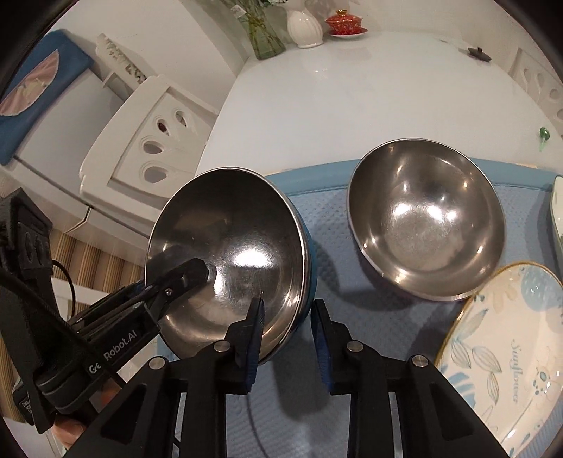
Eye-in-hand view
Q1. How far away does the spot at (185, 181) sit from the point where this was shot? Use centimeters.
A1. Looks like 39.2 cm.

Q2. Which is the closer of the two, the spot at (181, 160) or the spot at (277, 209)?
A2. Going with the spot at (277, 209).

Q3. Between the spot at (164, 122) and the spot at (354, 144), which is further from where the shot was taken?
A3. The spot at (164, 122) lies farther out.

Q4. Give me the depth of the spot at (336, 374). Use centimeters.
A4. About 6.6 cm from the camera.

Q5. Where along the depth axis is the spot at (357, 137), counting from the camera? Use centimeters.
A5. About 21.5 cm from the camera.

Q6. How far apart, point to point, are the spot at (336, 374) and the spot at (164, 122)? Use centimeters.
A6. Roughly 52.2 cm.

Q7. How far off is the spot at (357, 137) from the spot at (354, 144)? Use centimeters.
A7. I'd say 1.3 cm.

